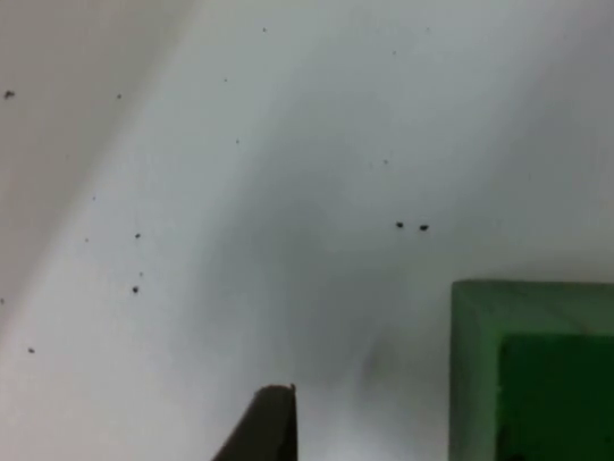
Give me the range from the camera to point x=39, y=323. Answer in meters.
0.147 m
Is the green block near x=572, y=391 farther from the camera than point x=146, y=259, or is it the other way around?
Point x=146, y=259
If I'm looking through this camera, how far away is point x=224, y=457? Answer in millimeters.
91 mm
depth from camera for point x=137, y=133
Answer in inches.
5.6 in
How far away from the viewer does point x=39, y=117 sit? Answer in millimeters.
144 mm
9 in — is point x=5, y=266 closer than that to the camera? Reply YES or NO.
YES
